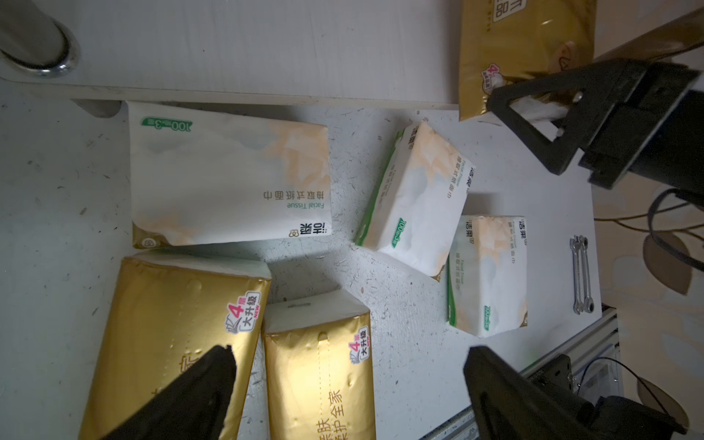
Input: In the gripper's camera frame: up or down to point at the white pack seen at x=231, y=176?
Output: As shown by the wrist cam, the gripper reaches the white pack seen at x=231, y=176 in aim by moving up.
Input: Is the gold tissue pack seen at x=316, y=329 leftwards compared to the claw? Answer yes or no.
Output: Yes.
Input: How far should you strafe to line up with the white tissue box seen at x=487, y=261?
Output: The left/right gap between the gripper fingers and the white tissue box seen at x=487, y=261 measures 15.8 centimeters right.
Input: Left or right: which way must the jaws travel to line up with the white pack seen at x=231, y=176?
Output: Compared with the jaws, the white pack seen at x=231, y=176 is off to the left.
Input: How far ahead along the tool axis is the white tissue box seen at x=487, y=261 from the TCP?
Output: The fingertips would draw even with the white tissue box seen at x=487, y=261 after a forward move of 17.0 centimeters.
